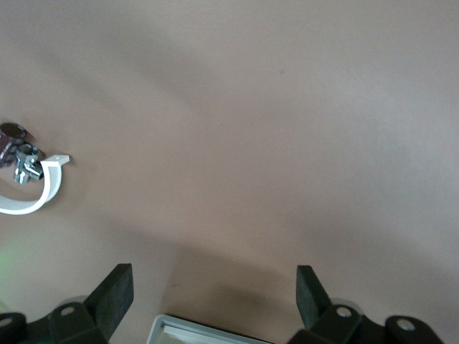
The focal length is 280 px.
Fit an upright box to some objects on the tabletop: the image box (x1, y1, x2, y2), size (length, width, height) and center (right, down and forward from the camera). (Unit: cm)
silver metal fitting: [14, 143, 43, 184], [5.8, 3.6, 2.0], [-27.6, -0.7, 38.9] cm

